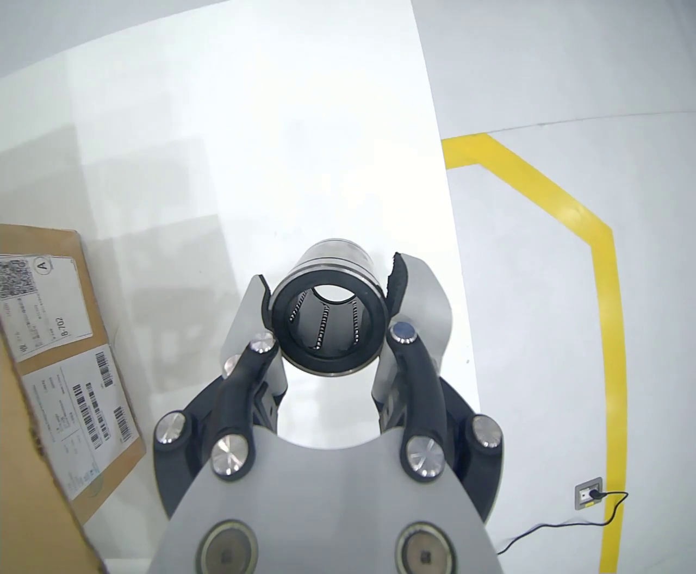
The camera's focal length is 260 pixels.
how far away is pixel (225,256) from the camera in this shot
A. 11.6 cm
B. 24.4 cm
B
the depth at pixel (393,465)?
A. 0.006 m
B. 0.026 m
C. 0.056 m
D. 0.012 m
C
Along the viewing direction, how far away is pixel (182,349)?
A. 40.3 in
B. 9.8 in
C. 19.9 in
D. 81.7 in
B
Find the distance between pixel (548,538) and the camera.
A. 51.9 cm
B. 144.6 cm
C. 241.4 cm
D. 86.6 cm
D
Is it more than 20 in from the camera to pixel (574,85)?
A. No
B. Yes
B
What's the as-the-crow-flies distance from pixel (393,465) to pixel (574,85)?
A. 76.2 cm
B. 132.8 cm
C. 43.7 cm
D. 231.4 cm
B
